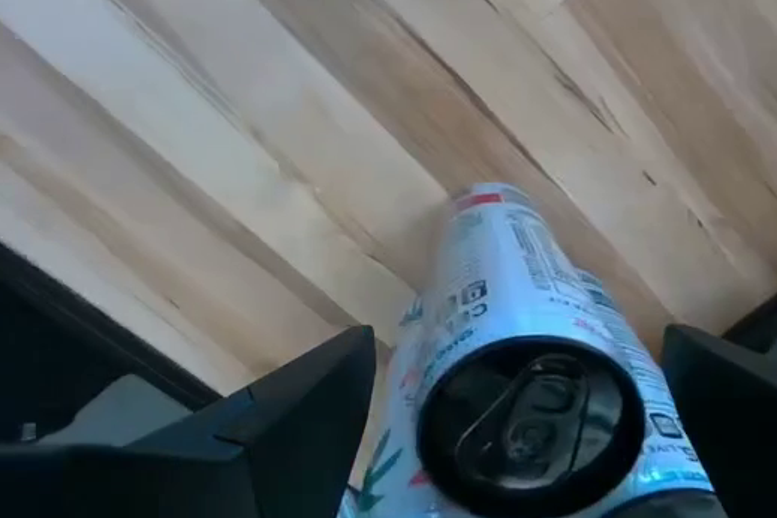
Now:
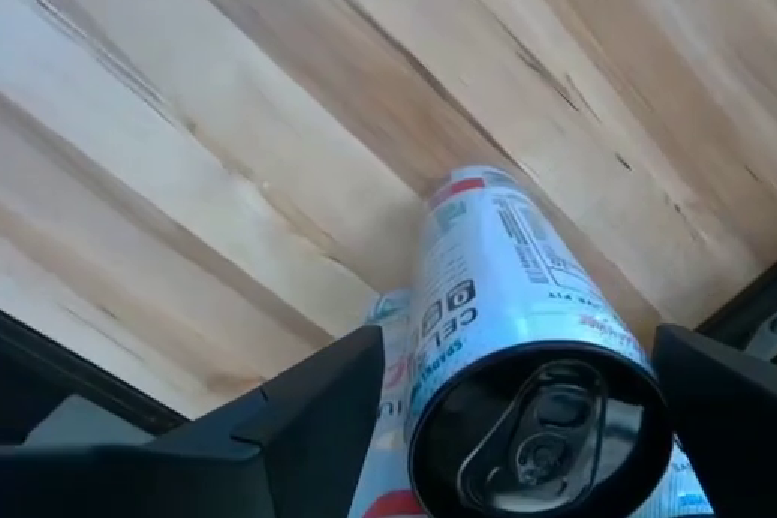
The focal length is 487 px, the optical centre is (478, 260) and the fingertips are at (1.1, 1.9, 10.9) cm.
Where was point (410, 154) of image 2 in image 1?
[451, 164]
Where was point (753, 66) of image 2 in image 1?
out of view
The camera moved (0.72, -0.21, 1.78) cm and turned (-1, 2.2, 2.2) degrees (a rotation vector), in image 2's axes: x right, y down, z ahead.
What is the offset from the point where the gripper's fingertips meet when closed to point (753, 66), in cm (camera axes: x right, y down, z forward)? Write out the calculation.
Match in image 1: out of view, so can't triangulate
Estimated depth ≈ 22.7 cm
Right of the camera ≈ 13.0 cm
Down from the camera ≈ -9.1 cm
From the fingertips = (right, down, depth) - fingertips = (13.0, -9.1, 22.7) - (1.1, 1.9, 10.9) = (11.9, -11.0, 11.8) cm
Between the fingers? no
